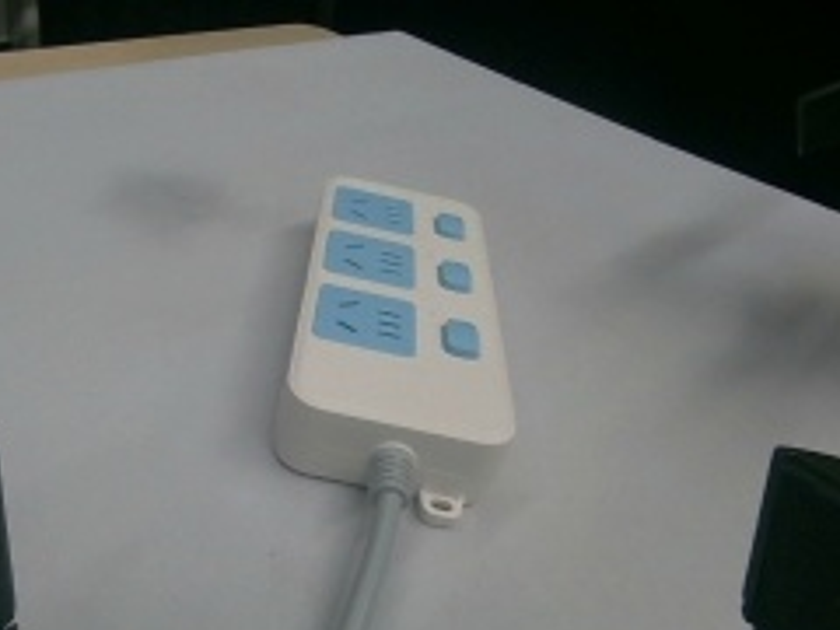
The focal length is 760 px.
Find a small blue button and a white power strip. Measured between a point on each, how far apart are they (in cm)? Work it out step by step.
Small blue button: at (460, 334), depth ≈ 25.7 cm
White power strip: at (397, 376), depth ≈ 23.6 cm
Offset across the image ≈ 2.8 cm
Depth offset = 25.7 - 23.6 = 2.1 cm
Total distance = sqrt(offset across the image^2 + depth offset^2) = sqrt(2.8^2 + 2.1^2) = 3.5 cm
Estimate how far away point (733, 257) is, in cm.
42.6
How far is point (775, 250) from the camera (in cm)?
44.5
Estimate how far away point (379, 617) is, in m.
0.203
